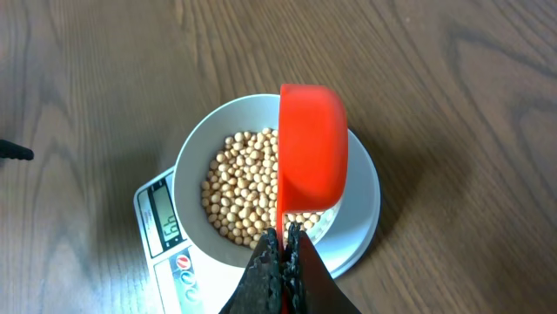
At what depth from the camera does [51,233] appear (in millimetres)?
317

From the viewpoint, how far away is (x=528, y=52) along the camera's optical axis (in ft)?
0.826

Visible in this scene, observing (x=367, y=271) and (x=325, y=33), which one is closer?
(x=367, y=271)

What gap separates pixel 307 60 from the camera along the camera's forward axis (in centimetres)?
30.6

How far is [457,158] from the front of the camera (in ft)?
0.781

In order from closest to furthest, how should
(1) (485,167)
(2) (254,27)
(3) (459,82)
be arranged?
(1) (485,167), (3) (459,82), (2) (254,27)

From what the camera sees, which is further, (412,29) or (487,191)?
(412,29)

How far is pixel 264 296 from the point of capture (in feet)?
0.207

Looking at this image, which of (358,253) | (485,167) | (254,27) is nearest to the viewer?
(358,253)

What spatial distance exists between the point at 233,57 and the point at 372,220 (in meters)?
0.239

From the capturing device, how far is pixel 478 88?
0.252 metres

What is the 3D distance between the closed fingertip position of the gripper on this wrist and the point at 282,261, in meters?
0.015

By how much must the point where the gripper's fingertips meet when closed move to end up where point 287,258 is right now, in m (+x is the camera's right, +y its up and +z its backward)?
(0.004, 0.005, 0.013)

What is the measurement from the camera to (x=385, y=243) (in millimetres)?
231

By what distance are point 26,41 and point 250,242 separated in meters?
0.510

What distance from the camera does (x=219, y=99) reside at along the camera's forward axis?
1.043 ft

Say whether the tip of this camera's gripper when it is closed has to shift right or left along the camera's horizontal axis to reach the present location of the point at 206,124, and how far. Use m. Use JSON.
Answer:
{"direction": "left", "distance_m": 0.051}

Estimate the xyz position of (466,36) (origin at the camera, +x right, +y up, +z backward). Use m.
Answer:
(0.184, 0.115, -0.271)

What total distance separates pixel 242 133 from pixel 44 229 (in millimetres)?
273

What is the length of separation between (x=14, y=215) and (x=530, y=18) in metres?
0.594

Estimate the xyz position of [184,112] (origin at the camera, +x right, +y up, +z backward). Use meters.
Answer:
(-0.104, 0.049, -0.324)

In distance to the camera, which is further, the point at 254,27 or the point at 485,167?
the point at 254,27

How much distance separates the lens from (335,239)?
204 mm

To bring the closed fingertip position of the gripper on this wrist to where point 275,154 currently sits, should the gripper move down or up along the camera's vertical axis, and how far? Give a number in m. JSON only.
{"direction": "up", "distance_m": 0.035}

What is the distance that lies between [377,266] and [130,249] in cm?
23.7

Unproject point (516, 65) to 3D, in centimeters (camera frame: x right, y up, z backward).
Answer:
(21.6, 8.0, -25.1)
